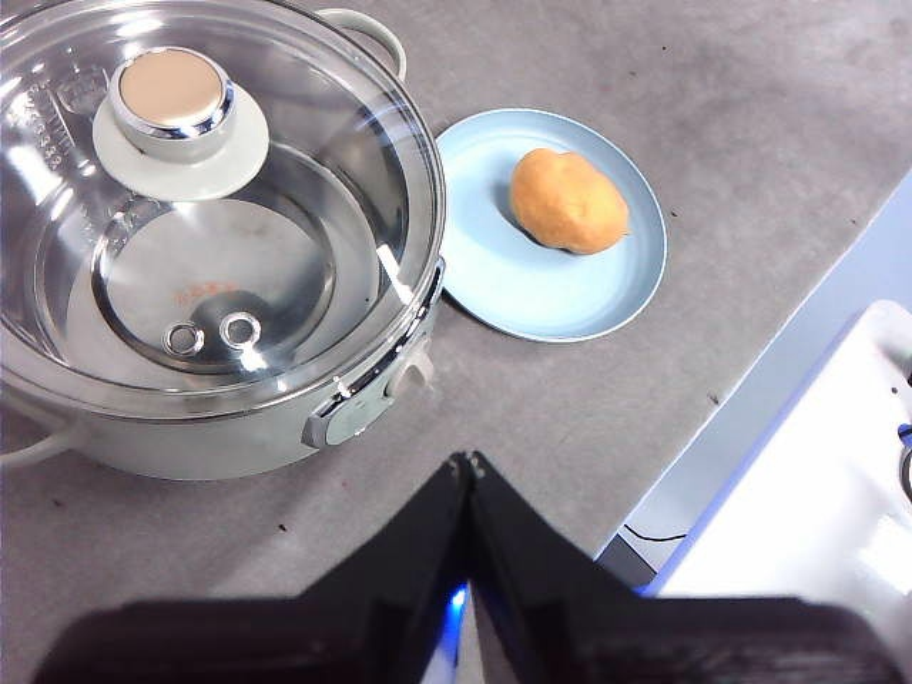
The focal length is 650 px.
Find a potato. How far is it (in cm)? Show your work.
Position in the image: (569, 200)
Opposite edges: (518, 160), (613, 245)
Size in pixels = sqrt((613 - 518)^2 + (245 - 160)^2) = 127 px
Physical size ≈ 9.4 cm
Depth = focal length * physical size / size in pixels = 650 * 9.4 / 127 = 48.1 cm
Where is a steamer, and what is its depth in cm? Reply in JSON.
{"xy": [215, 443], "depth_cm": 29.9}
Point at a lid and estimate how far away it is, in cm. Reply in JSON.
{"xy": [329, 158], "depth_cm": 40.9}
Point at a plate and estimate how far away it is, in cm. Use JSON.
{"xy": [499, 278], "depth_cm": 48.2}
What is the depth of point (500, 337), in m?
0.47
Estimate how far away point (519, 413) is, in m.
0.45
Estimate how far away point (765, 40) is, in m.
0.66
